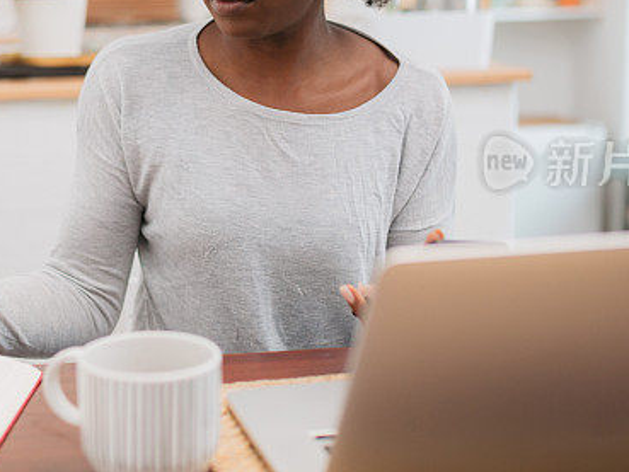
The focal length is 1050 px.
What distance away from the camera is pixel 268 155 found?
4.03 ft

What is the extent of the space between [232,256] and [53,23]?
1.33 metres

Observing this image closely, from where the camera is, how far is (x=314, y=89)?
128 centimetres

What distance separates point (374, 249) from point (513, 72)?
4.37 feet

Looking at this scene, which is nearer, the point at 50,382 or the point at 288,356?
the point at 50,382

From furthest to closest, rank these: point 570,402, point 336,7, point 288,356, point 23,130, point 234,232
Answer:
point 336,7 > point 23,130 > point 234,232 > point 288,356 > point 570,402

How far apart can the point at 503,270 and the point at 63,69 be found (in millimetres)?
1892

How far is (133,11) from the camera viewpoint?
13.9 ft

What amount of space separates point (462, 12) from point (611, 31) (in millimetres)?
1862

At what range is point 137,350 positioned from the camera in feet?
2.42

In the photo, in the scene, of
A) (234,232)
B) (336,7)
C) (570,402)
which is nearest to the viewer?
(570,402)

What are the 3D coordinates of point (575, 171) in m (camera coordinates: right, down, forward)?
(1.01, -0.26, 4.29)

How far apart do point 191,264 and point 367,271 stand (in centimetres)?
21

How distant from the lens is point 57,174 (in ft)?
7.39

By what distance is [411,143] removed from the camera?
1.29 m

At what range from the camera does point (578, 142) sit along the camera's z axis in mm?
4074

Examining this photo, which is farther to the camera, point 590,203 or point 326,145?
point 590,203

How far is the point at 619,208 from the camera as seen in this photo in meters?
4.25

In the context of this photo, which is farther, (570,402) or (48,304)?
(48,304)

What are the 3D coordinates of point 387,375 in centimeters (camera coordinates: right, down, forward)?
(4, 8, 59)

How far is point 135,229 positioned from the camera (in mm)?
1267

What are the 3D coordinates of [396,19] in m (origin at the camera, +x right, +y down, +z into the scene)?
(0.19, -0.51, 2.49)

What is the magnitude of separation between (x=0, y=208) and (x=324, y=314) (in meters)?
1.19
